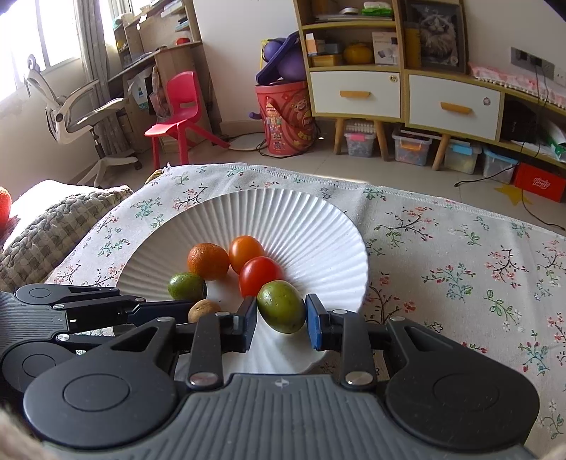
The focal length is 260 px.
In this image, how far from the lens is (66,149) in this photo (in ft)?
4.41

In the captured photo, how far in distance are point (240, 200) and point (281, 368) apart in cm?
18.4

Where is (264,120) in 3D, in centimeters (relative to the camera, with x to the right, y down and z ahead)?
(-7.9, -56.8, 116.0)

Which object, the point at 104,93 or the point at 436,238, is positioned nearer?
the point at 436,238

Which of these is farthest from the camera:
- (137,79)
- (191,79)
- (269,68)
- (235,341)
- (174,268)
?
(137,79)

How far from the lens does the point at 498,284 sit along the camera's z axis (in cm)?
18.0

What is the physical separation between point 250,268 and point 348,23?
992 millimetres

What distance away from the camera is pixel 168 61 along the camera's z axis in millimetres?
1201

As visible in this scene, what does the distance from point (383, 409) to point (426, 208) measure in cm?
28.1

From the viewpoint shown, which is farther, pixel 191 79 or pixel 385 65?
pixel 191 79

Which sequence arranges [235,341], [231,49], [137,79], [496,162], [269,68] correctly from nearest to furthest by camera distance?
[235,341], [496,162], [269,68], [231,49], [137,79]

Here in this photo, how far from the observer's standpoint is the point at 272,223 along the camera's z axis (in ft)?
0.83

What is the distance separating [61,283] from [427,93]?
1107mm

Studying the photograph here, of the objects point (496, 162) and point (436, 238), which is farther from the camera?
point (496, 162)

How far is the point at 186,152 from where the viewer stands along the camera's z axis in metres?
1.19

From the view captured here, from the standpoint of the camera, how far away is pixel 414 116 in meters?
0.81

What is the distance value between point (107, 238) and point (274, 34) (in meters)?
1.30

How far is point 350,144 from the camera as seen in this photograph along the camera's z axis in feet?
3.51

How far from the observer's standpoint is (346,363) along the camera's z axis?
2.46 inches

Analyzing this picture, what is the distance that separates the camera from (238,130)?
1.55 metres

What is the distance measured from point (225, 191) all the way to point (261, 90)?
0.92 metres

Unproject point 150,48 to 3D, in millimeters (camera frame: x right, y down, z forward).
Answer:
(-1039, -1535, 1494)

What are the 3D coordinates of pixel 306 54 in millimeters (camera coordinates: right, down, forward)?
(103, -733, 845)
